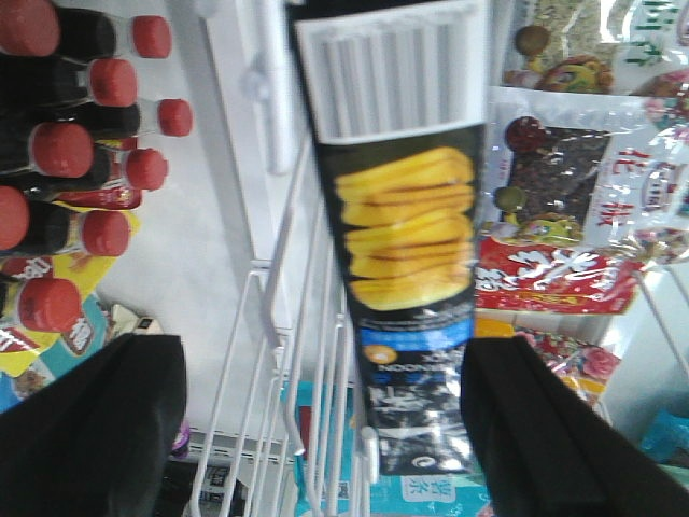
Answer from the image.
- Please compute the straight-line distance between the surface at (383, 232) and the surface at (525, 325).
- 22.6 in
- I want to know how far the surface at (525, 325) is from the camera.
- 25.4 in
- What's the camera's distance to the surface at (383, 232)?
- 4.9 in
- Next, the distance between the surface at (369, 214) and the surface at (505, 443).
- 2.2 in
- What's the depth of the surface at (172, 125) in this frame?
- 17.4 in
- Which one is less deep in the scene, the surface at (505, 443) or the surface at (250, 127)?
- the surface at (505, 443)
